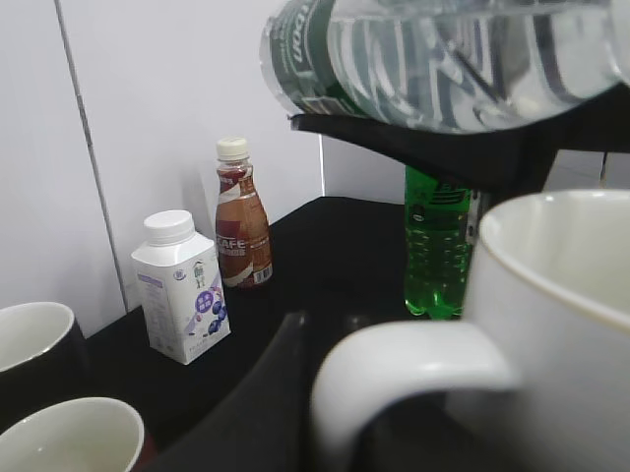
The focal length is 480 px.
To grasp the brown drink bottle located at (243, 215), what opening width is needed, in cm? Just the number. 5.2
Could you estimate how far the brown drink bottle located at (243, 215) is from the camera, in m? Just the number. 0.509
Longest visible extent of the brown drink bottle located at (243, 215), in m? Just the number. 0.160
